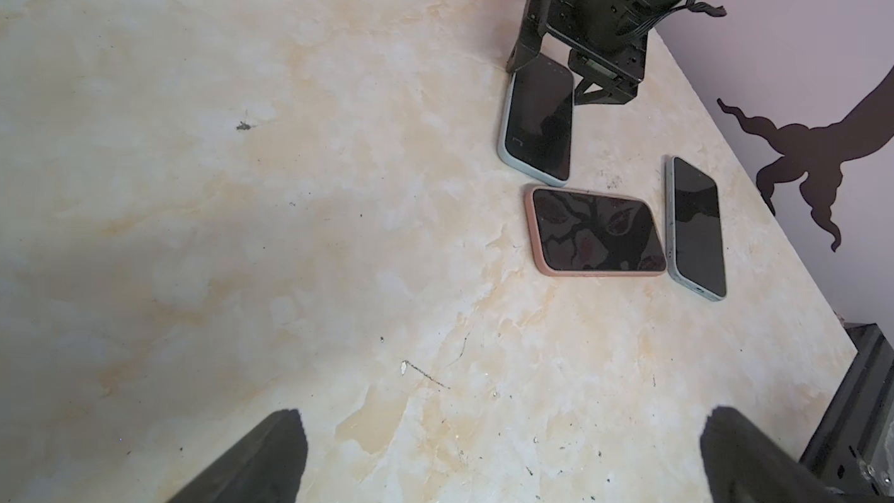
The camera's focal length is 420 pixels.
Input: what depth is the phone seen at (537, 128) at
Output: around 0.399 metres
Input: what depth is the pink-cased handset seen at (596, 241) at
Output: around 0.376 metres
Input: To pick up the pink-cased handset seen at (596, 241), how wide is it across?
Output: around 0.076 metres
